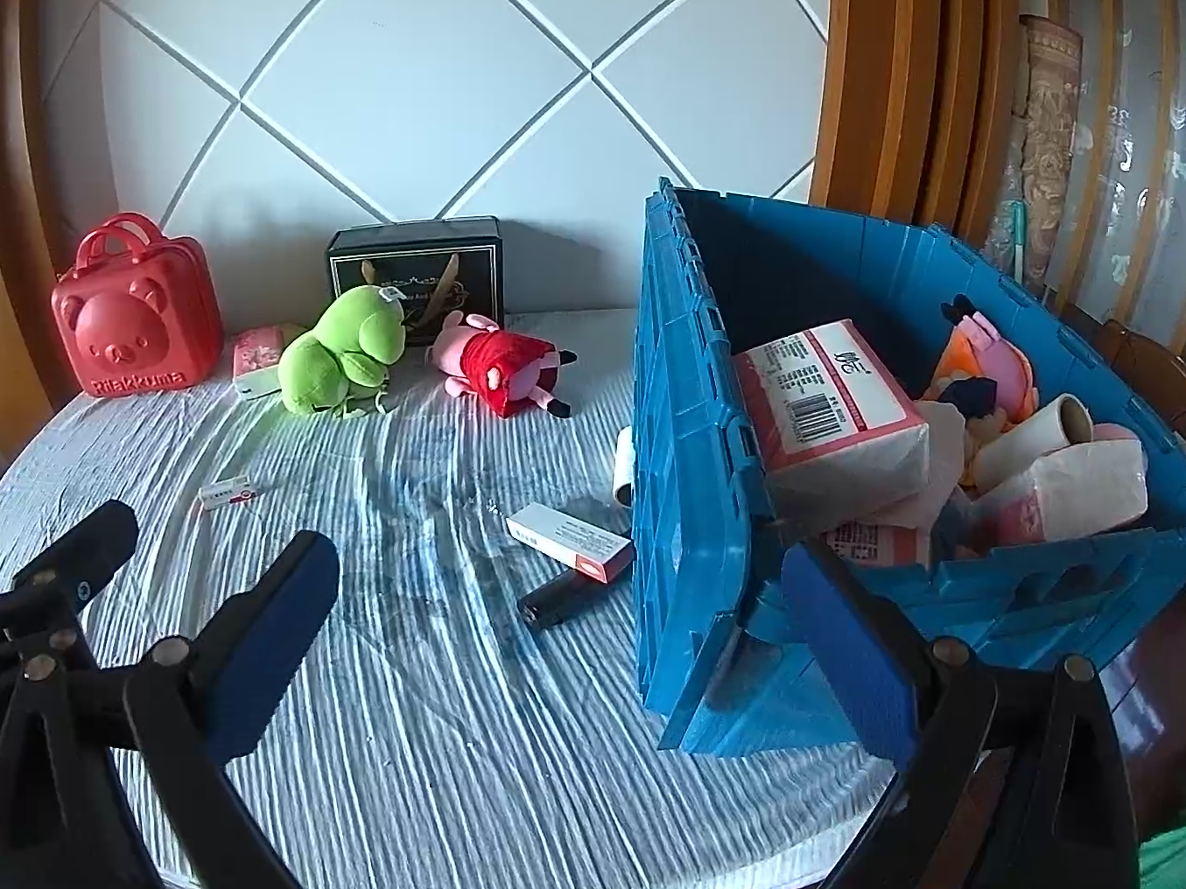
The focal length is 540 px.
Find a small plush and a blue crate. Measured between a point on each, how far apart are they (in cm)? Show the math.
Small plush: at (510, 369), depth ≈ 68.4 cm
Blue crate: at (739, 274), depth ≈ 66.0 cm
Gap in the image plane ≈ 31.9 cm
Depth gap = 68.4 − 66.0 = 2.4 cm
Total distance = √(gap in the image plane² + depth gap²) = √(31.9² + 2.4²) = 32.0 cm
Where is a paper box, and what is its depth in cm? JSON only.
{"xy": [841, 437], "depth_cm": 21.2}
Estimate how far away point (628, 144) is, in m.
0.866
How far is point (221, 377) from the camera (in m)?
0.779
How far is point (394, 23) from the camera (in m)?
0.687
